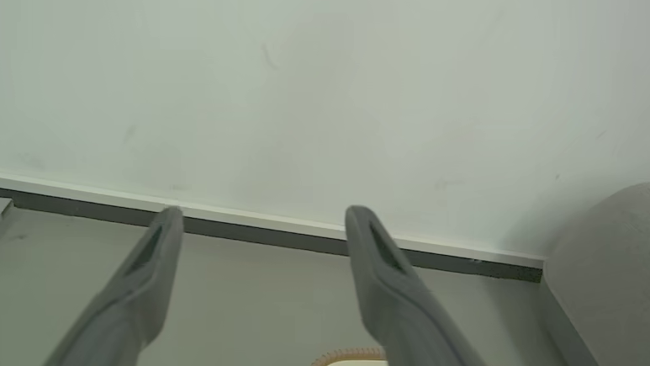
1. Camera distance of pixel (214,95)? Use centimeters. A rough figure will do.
~63 centimeters
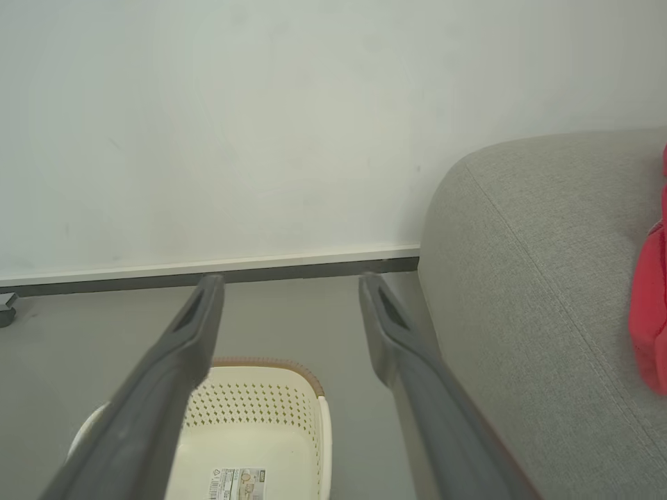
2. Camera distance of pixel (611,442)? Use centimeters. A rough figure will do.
~21 centimeters
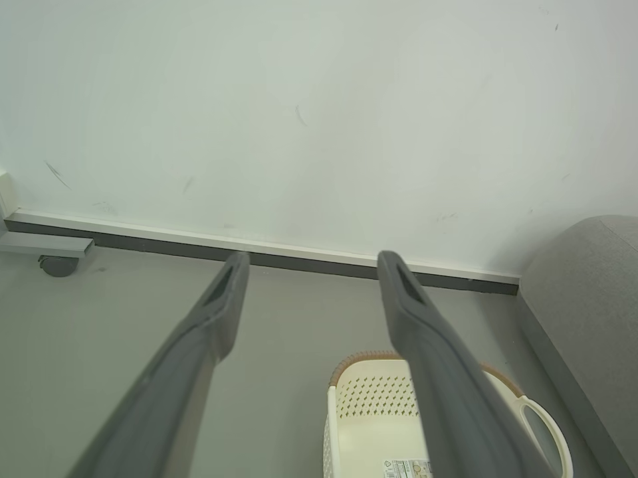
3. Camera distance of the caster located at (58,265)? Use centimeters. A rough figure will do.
~60 centimeters
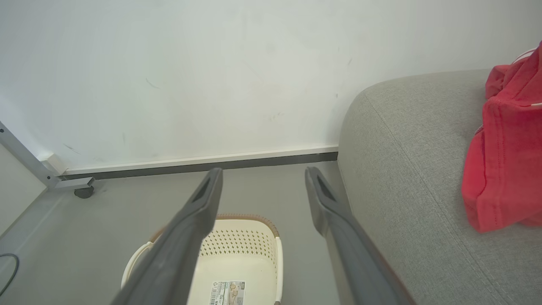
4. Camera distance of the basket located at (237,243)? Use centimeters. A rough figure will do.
~53 centimeters
